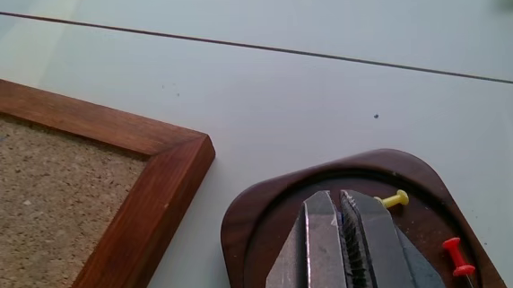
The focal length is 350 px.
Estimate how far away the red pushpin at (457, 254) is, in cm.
12.9
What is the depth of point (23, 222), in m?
0.140
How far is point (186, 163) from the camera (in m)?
0.151
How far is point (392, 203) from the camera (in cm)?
14.4
